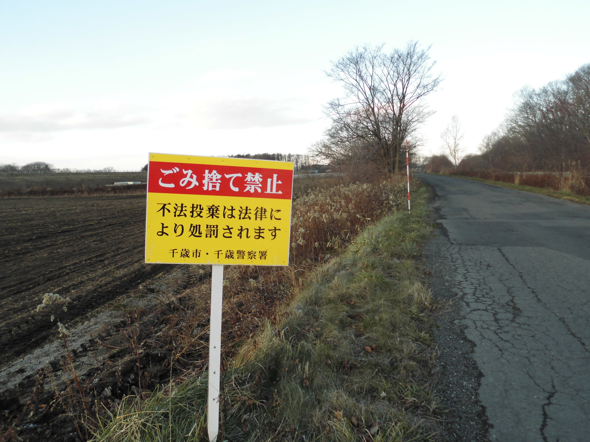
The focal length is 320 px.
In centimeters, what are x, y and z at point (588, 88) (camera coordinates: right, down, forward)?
(1897, -858, 2075)

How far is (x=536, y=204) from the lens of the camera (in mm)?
12094

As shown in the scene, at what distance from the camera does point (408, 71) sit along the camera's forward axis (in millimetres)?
28688

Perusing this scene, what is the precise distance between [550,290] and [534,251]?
85.9 inches

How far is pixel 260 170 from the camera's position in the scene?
6.90 ft

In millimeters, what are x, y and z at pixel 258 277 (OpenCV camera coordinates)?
(-645, 988, 5648)

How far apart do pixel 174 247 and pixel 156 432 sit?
3.76 feet

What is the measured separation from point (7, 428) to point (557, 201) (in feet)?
54.0

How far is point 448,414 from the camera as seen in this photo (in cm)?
219

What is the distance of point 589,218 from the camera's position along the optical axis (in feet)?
29.4

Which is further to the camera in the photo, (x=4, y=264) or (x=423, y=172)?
(x=423, y=172)

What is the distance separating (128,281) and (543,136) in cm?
3302

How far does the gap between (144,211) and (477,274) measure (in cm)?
1722

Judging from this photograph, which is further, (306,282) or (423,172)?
(423,172)

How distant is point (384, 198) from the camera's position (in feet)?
38.7

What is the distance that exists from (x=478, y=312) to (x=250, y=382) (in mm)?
2747

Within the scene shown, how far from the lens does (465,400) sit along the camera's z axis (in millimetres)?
2318

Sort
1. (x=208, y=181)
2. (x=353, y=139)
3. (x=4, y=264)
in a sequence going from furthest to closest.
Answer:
(x=353, y=139), (x=4, y=264), (x=208, y=181)

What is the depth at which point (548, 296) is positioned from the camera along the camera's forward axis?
4.02 meters

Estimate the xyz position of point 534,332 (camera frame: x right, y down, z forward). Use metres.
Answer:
(2.37, 1.11, 3.17)

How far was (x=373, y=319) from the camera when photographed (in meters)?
3.46

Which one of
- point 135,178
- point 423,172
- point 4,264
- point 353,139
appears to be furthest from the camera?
point 423,172
